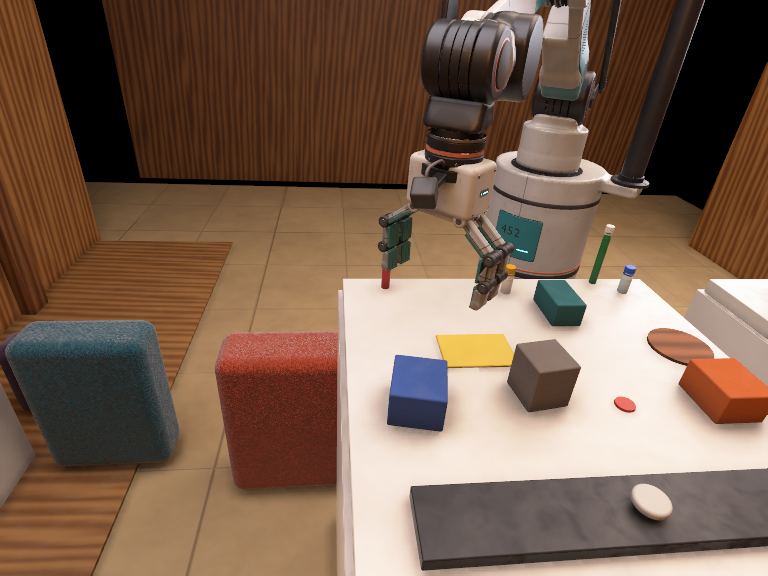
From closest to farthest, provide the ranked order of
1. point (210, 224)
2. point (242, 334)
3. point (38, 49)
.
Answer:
1. point (242, 334)
2. point (38, 49)
3. point (210, 224)

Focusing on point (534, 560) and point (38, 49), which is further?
point (38, 49)

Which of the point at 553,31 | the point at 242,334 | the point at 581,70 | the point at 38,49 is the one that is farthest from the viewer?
the point at 38,49

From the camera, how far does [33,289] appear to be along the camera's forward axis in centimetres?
226.3

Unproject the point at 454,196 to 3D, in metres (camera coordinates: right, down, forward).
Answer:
(0.075, -0.097, 0.491)

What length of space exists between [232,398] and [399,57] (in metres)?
3.429

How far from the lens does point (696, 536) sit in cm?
52.1

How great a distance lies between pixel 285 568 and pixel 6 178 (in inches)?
85.00

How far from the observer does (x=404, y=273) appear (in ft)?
9.487

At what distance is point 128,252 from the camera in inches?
113.82

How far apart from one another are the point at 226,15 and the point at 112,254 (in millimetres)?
2088

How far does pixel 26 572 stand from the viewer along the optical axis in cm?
127.0

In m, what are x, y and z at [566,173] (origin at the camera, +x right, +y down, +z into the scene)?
(0.465, -0.292, 1.177)

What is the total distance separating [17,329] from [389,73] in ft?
10.456

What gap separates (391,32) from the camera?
147.60 inches

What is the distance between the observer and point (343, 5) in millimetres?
3621

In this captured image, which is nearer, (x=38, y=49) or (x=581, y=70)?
(x=581, y=70)

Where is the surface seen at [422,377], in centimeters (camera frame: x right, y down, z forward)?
(5.5, 12.8, 66.2)

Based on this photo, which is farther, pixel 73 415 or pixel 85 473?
pixel 85 473

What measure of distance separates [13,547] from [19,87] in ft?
6.855

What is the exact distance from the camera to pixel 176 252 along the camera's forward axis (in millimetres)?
2927

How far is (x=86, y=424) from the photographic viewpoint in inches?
56.96

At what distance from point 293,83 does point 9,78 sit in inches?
82.42
